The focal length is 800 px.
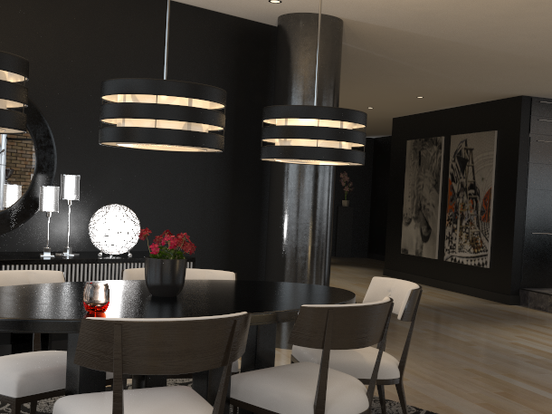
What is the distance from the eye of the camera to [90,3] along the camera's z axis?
19.4ft

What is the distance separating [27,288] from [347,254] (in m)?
14.5

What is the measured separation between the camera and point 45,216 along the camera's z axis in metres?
5.75

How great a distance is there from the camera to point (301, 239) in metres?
6.50

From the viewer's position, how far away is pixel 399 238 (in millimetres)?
13336

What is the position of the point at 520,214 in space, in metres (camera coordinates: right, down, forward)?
(3.20, 0.09, 10.29)

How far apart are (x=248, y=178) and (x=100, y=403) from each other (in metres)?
4.12

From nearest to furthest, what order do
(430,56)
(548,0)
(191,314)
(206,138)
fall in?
(191,314) < (206,138) < (548,0) < (430,56)

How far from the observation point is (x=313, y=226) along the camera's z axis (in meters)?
6.52

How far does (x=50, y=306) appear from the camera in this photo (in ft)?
10.0

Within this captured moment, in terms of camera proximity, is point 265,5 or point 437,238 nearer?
point 265,5

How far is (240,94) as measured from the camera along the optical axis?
683 centimetres

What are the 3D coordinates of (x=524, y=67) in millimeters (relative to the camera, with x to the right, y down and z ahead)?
(2610, -1463, 8314)

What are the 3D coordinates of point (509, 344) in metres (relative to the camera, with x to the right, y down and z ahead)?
(2.15, 1.26, 7.21)

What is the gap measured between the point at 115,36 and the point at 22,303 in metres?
3.38

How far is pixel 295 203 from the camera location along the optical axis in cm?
650

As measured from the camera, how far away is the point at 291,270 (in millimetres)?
6509

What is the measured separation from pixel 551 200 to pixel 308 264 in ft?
17.1

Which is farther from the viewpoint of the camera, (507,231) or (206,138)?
(507,231)

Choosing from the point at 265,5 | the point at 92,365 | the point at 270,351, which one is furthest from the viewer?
the point at 265,5

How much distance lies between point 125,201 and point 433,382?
266cm

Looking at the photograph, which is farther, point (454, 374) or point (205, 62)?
point (205, 62)

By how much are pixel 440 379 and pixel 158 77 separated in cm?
313
